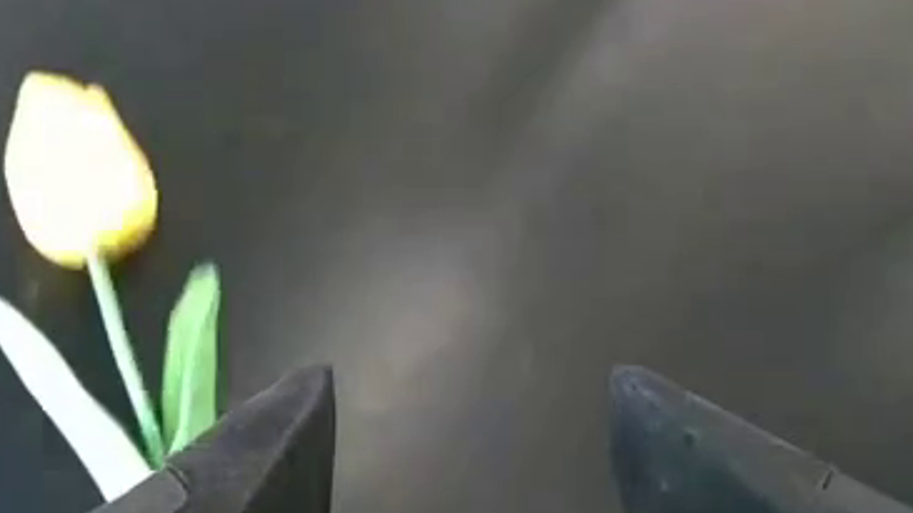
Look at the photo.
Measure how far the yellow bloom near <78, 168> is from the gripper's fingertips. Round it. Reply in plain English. The yellow bloom near <78, 168> lies roughly 0.15m from the fingertips.
